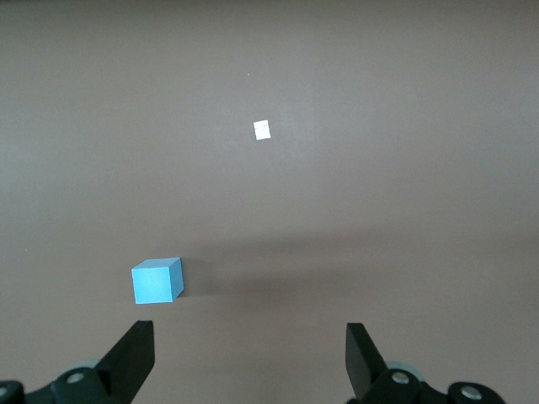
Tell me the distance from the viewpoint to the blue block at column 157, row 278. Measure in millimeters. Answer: 520
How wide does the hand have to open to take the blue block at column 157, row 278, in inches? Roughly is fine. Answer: 3
